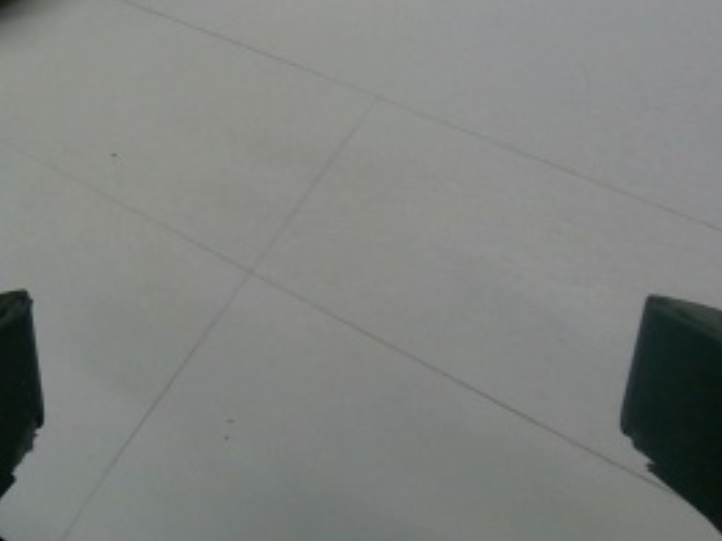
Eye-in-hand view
Is the surface at 210,528 further away from the camera than the surface at 210,352? True or false?
False.
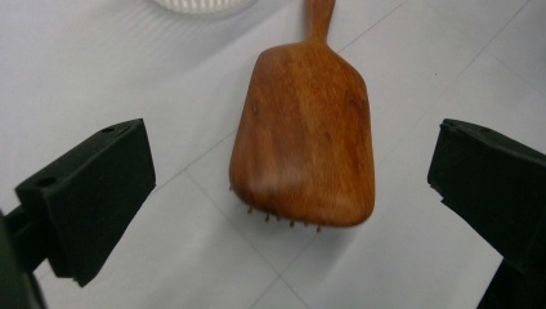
Is the surface at 244,59 further away from the camera than the surface at 304,201? True or false?
True.
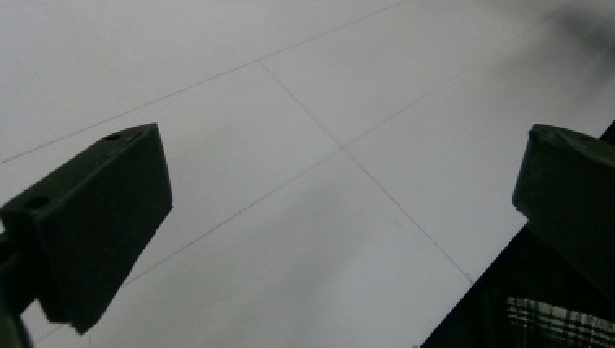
Is the surface at 230,327 further away from the camera than the surface at 248,186? True or false?
False.
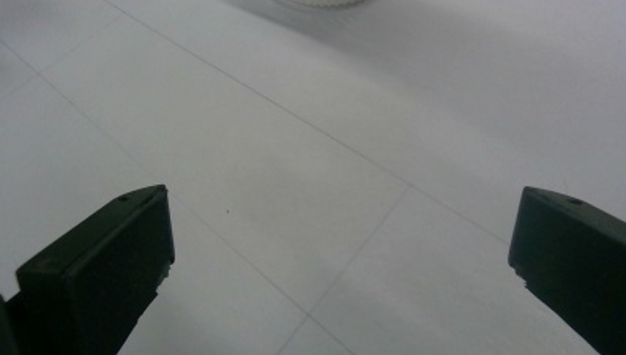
Is the surface at 133,182 further away from the camera than the surface at 595,177? True or false?
True.
